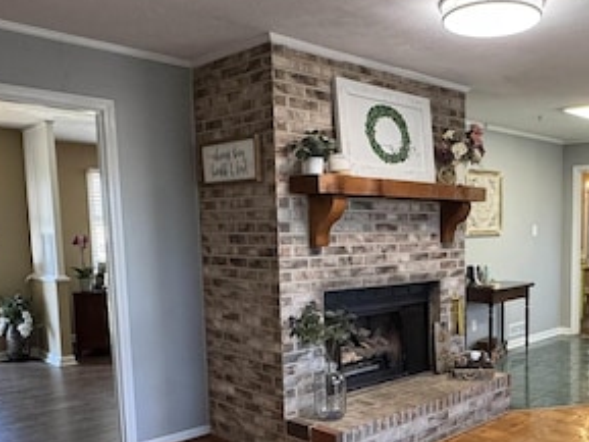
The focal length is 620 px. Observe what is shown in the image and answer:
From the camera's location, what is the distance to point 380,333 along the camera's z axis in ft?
13.7

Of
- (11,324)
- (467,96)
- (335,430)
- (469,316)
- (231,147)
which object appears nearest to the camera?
(335,430)

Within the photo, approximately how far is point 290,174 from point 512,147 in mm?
3699

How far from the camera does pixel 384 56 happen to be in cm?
376

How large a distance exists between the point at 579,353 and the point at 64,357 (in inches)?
204

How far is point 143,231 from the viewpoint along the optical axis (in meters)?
3.90

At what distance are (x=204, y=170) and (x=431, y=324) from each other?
1.80 meters

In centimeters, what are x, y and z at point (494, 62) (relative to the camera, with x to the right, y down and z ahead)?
(123, -97, 376)

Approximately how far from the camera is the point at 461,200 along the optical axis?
4.07 metres

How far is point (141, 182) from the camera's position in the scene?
3909 mm

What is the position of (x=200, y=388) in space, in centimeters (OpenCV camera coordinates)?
(-58, 108, 408)

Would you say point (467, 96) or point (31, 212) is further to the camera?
point (31, 212)

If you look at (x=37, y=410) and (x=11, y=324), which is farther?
(x=11, y=324)

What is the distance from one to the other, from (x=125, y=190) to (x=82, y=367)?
10.6 feet

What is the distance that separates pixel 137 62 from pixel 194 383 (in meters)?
1.94

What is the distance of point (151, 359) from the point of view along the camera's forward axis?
3904mm

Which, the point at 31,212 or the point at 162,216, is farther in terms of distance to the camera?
the point at 31,212

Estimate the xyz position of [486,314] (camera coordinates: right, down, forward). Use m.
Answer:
(1.87, 0.91, 5.79)

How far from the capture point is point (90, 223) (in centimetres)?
733

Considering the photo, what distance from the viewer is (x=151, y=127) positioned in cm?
398

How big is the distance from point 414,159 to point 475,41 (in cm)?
89

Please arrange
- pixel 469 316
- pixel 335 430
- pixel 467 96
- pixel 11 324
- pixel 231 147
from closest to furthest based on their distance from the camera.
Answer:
pixel 335 430, pixel 231 147, pixel 467 96, pixel 469 316, pixel 11 324

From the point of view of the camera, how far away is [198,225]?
411 centimetres
